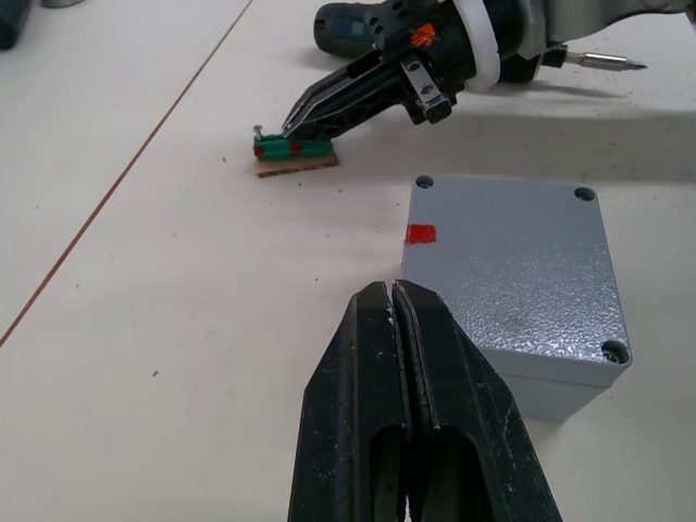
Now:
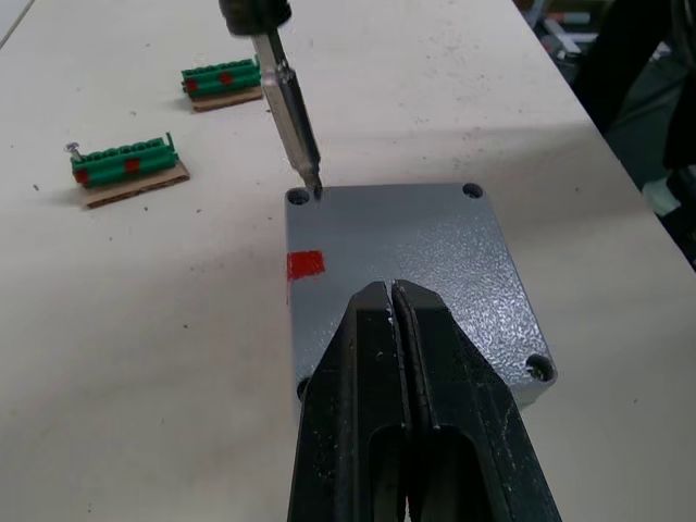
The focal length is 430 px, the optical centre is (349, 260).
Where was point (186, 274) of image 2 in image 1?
[324, 239]
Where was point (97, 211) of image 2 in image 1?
[264, 180]
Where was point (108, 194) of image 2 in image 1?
[274, 168]
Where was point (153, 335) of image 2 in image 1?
[293, 281]
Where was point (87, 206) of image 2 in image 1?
[257, 175]
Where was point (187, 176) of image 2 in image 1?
[335, 163]
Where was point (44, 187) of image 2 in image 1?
[229, 160]
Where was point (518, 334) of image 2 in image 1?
[598, 320]
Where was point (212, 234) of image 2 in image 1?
[349, 210]
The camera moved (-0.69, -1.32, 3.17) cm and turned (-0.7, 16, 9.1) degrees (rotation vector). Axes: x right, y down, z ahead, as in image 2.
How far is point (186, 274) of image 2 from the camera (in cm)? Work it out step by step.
Match in image 1: (324, 239)
Lens distortion: small
Corrected for the turn = (324, 239) rotated by (0.7, -16, -9.1) degrees = (195, 247)
Disparity in y = 247 - 274 = -27 px
Pixels from centre = 247 - 260 = -13 px
Depth = (focal length × move down - pixels from centre × move ahead) / disparity = (430 × (-1.32) - (-13) × 3.17) / (-27) = (-567.6 - (-41.21)) / (-27) = -526.39 / (-27) = 19.5 cm
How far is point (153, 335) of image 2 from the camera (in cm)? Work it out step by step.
Match in image 1: (293, 281)
Lens distortion: small
Corrected for the turn = (293, 281) rotated by (0.7, -16, -9.1) degrees = (167, 297)
Disparity in y = 297 - 335 = -38 px
Pixels from centre = 297 - 260 = 37 px
Depth = (focal length × move down - pixels from centre × move ahead) / disparity = (430 × (-1.32) - 37 × 3.17) / (-38) = (-567.6 - 117.29) / (-38) = -684.89 / (-38) = 18.0 cm
